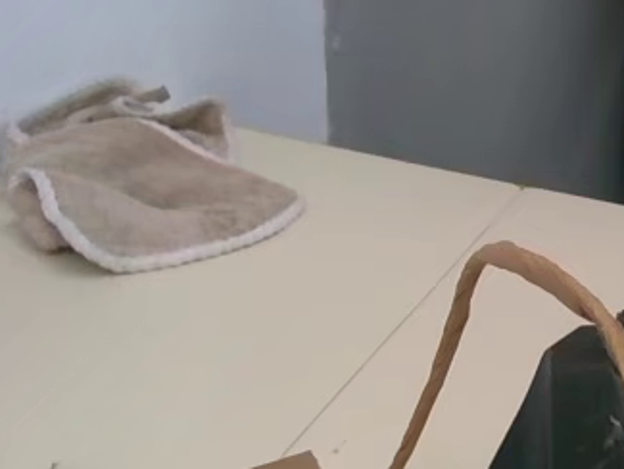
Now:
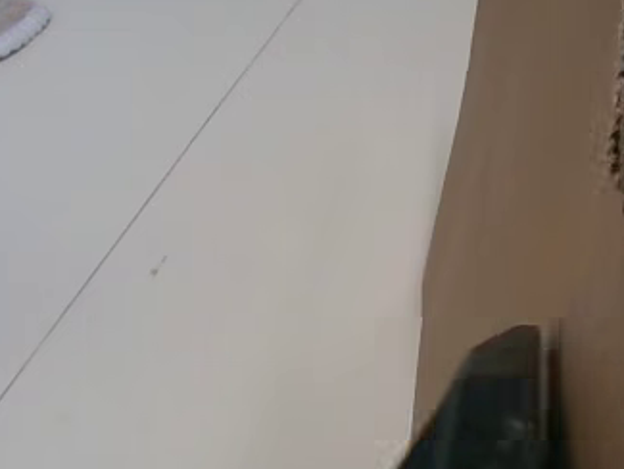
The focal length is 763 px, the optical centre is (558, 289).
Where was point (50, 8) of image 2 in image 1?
[306, 201]
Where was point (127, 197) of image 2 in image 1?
[329, 382]
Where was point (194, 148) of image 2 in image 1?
[384, 350]
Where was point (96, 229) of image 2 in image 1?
[303, 405]
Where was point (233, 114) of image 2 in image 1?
[418, 325]
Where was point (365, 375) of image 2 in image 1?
out of view
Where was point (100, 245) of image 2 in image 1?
[303, 419]
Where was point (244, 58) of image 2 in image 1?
[437, 275]
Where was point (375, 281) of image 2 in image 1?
out of view
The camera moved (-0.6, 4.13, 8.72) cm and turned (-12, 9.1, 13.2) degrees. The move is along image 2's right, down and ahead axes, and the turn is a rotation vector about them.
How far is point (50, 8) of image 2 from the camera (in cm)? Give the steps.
In image 1: (306, 201)
Lens distortion: too large to triangulate
Estimated depth ≈ 48.6 cm
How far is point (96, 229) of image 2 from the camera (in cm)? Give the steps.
In image 1: (303, 405)
Lens distortion: small
Corrected for the turn = (303, 405) rotated by (12, -9.1, -13.2) degrees = (184, 320)
Shift in y = 320 - 229 = 91 px
Pixels from centre = 320 - 289 = 31 px
Depth = (focal length · move down - pixels from centre · move ahead) / shift = (763 · 4.13 - 31 · 8.72) / 91 = (3151.19 - 270.32) / 91 = 2880.87 / 91 = 31.7 cm
